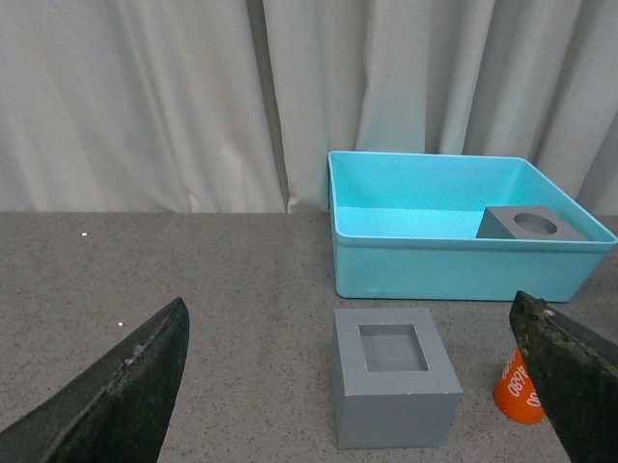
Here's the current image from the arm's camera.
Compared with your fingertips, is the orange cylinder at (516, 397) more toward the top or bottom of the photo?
bottom

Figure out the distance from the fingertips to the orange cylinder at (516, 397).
32.2 centimeters

